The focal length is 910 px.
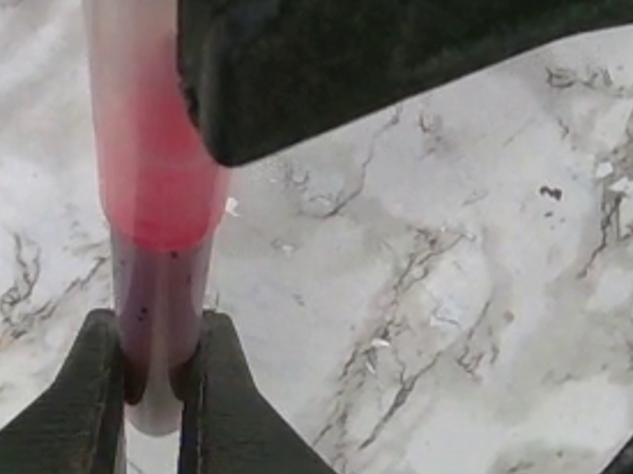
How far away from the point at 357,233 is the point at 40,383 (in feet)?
0.425

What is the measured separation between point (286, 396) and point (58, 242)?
10.0cm

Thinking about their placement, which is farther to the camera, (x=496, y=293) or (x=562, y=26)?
(x=496, y=293)

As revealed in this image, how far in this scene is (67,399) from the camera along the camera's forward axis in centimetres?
10.1

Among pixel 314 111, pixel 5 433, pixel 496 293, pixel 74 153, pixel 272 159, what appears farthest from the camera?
pixel 496 293

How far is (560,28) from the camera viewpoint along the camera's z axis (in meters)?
0.066

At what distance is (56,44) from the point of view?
1.047 feet

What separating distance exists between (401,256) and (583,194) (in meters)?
0.083

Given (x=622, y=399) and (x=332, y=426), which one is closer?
(x=332, y=426)

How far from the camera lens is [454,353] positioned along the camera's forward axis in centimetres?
35.5

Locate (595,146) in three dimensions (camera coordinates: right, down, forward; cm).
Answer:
(11.2, -3.7, 38.2)

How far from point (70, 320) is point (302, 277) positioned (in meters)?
0.087

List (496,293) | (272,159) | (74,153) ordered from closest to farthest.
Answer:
(74,153) < (272,159) < (496,293)

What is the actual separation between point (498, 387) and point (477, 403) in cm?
1.1

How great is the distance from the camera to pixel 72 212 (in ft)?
1.036

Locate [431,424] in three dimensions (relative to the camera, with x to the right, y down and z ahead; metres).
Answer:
(0.043, 0.071, 0.350)

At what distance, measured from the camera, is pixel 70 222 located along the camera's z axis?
0.315m

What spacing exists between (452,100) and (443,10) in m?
0.316

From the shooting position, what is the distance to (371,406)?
344mm

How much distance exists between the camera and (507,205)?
0.368m

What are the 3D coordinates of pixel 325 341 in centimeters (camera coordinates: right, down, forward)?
(0.3, 3.9, 34.0)

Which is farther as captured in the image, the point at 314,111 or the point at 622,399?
the point at 622,399

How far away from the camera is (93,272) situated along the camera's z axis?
1.038 ft
